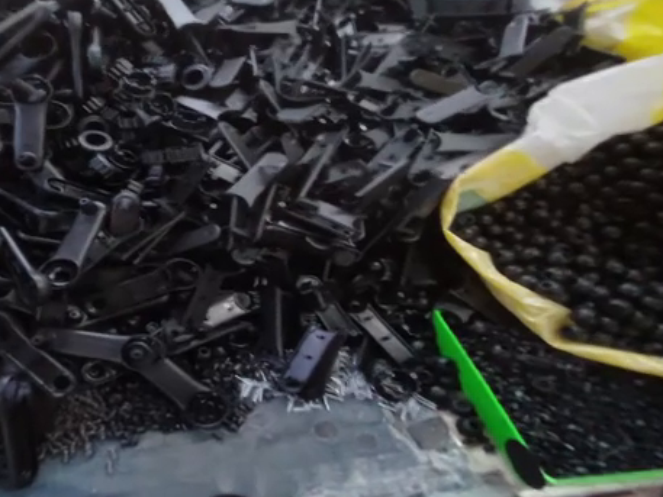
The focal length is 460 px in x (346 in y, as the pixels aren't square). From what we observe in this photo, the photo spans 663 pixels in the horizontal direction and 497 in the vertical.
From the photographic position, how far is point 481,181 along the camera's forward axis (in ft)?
1.30

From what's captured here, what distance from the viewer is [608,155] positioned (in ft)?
1.56

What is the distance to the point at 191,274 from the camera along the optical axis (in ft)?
1.16

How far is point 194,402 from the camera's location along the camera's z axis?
32.4 centimetres

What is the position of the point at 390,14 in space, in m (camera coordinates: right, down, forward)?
(0.058, -0.347, 0.543)

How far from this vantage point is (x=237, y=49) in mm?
421

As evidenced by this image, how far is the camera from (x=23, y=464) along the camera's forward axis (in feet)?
0.88

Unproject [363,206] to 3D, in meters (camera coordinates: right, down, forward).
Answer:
(0.018, -0.042, 0.359)

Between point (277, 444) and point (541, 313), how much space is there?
219mm

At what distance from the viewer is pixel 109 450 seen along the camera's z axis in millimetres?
293

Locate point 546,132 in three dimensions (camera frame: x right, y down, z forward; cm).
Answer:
(13.5, -10.7, 37.3)

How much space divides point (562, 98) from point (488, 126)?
0.06 meters

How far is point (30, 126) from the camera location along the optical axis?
0.971 feet

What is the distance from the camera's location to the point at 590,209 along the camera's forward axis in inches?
18.07
